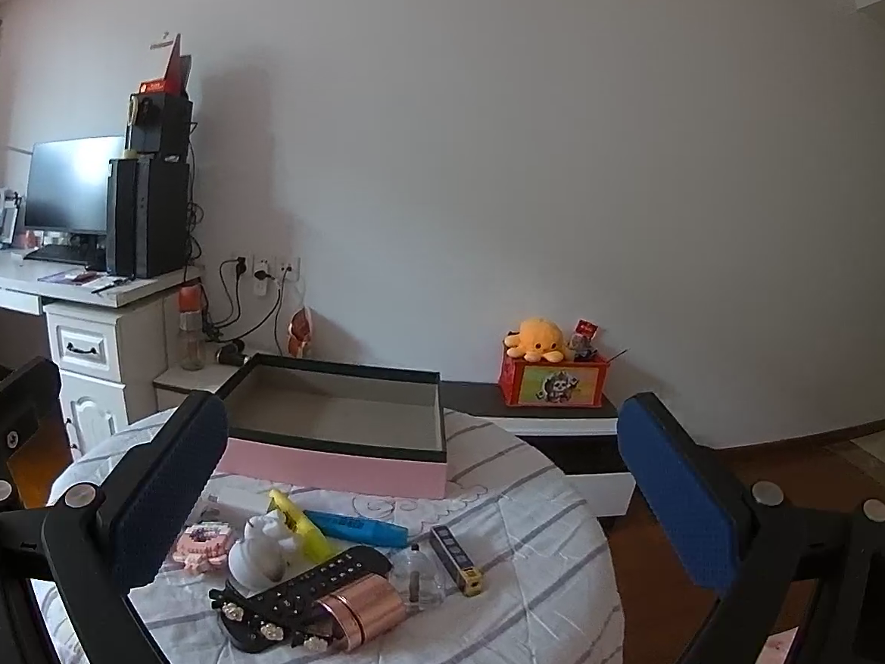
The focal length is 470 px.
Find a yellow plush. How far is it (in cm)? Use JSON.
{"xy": [540, 341], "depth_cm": 137.2}
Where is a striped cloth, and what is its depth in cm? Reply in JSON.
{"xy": [531, 652], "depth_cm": 23.3}
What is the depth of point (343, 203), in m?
1.520
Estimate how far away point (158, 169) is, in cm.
123.2
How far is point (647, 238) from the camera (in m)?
1.532
